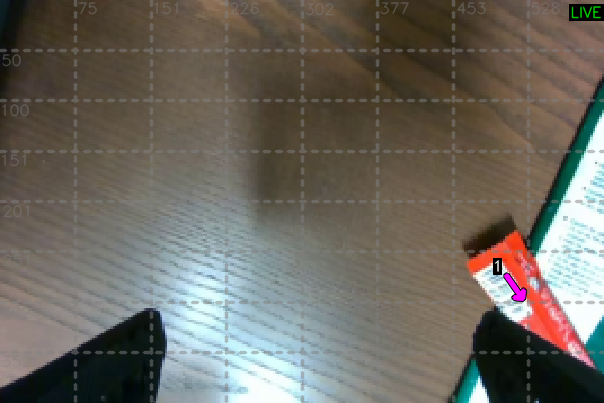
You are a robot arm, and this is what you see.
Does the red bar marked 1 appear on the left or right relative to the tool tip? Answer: right
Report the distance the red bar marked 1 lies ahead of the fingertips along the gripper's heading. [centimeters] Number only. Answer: 7.7
